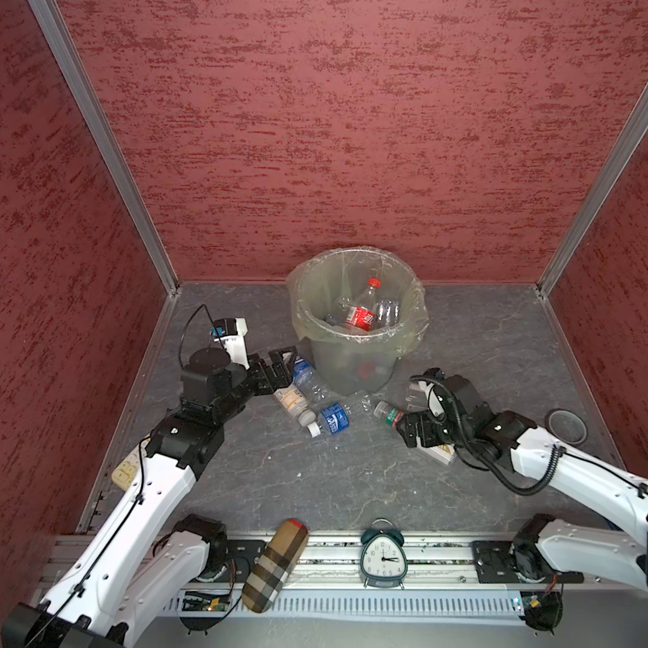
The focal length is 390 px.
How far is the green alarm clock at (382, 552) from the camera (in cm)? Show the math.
Physical span ≈ 8.4 cm
Endpoints: (360, 552), (405, 552)
Span in the image = 405 - 360 = 45 px
Depth = focal length * physical span / span in the image = 390 * 8.4 / 45 = 72.8 cm
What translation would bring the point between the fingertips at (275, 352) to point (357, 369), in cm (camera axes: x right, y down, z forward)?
16.6, 5.5, 18.0
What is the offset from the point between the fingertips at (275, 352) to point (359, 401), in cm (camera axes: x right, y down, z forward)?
17.1, 12.7, 15.6
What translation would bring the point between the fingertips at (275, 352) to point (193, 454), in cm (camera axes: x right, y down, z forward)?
-6.7, 11.4, -24.7
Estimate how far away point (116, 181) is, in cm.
96.9
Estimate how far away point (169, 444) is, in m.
0.528
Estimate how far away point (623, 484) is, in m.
0.471
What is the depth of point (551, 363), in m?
1.062
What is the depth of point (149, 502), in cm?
47.2
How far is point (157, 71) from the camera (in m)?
0.801
